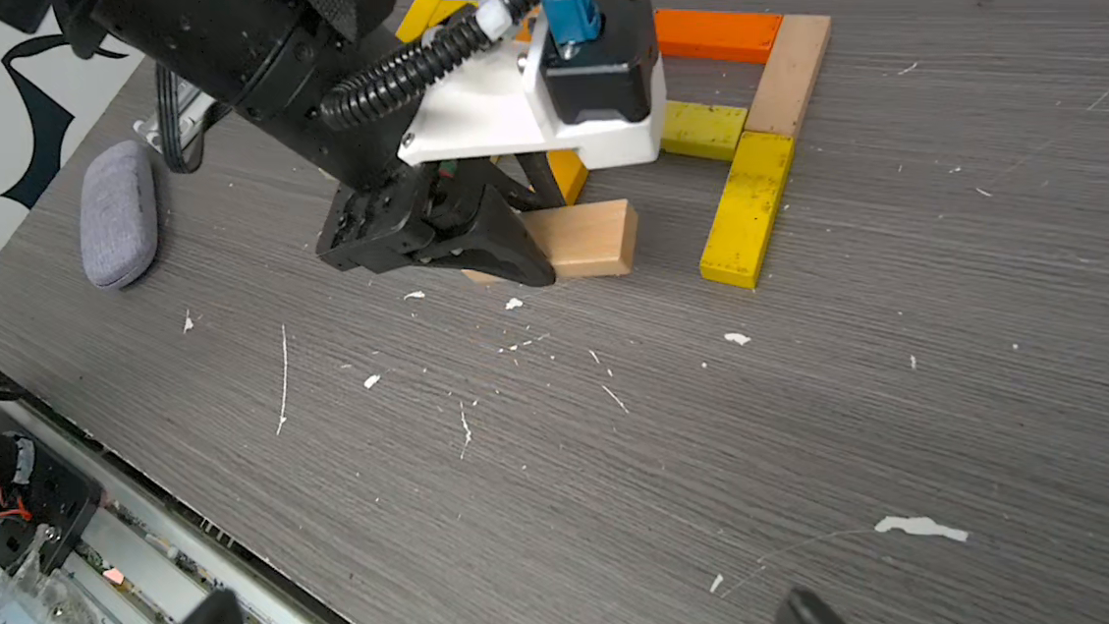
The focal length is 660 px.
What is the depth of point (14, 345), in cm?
62.5
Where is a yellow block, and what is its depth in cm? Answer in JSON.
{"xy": [761, 162], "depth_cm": 37.7}
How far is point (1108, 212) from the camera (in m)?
0.31
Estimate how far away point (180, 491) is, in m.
0.46
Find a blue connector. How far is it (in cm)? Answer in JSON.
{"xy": [571, 7], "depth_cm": 19.2}
